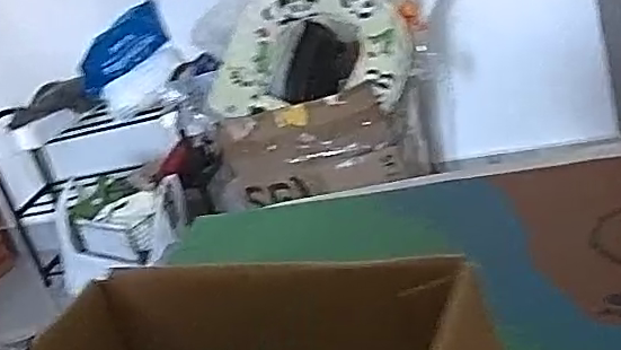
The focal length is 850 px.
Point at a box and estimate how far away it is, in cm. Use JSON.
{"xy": [336, 143], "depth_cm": 176.2}
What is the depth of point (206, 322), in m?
0.33
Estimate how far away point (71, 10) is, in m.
2.19
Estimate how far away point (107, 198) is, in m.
1.96
